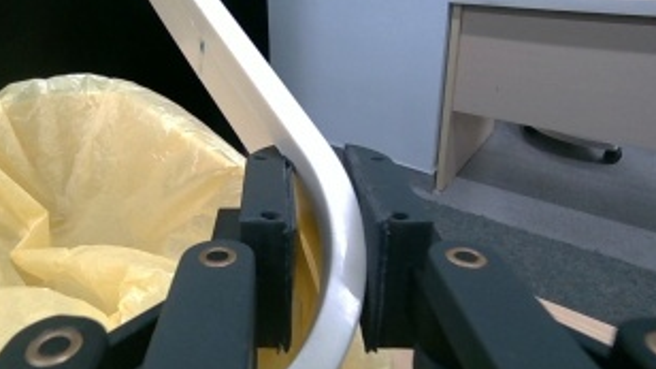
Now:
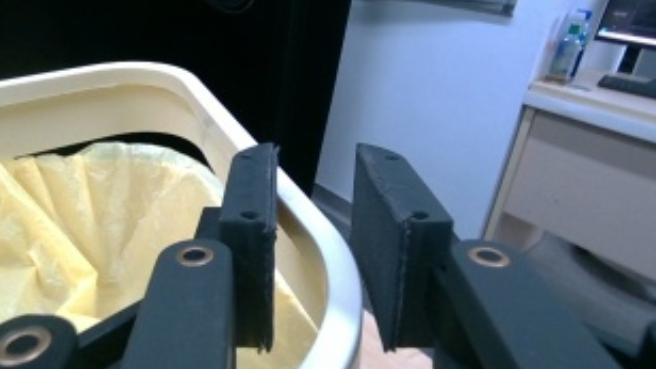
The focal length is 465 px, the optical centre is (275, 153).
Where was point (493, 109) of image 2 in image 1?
[423, 15]
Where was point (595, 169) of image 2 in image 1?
[525, 50]
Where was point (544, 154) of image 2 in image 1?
[478, 47]
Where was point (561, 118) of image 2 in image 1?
[486, 8]
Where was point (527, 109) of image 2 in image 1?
[454, 7]
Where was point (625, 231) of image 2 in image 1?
[562, 101]
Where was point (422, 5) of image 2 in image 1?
out of view
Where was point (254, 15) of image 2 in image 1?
out of view
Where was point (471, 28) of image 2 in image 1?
out of view
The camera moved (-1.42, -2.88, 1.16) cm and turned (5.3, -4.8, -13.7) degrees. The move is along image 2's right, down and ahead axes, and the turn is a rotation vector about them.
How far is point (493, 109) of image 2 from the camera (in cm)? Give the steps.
In image 1: (423, 15)
Lens distortion: small
Without the rotation = (423, 15) rotated by (-5.3, 4.8, 13.7) degrees = (488, 100)
Parallax in y = 100 − 109 = -9 px, too small to triangulate
Estimated depth ≈ 141.2 cm
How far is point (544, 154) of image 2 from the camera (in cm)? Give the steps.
In image 1: (478, 47)
Lens distortion: small
Without the rotation = (478, 47) rotated by (-5.3, 4.8, 13.7) degrees = (538, 145)
Parallax in y = 145 − 154 = -9 px, too small to triangulate
Estimated depth ≈ 134.5 cm
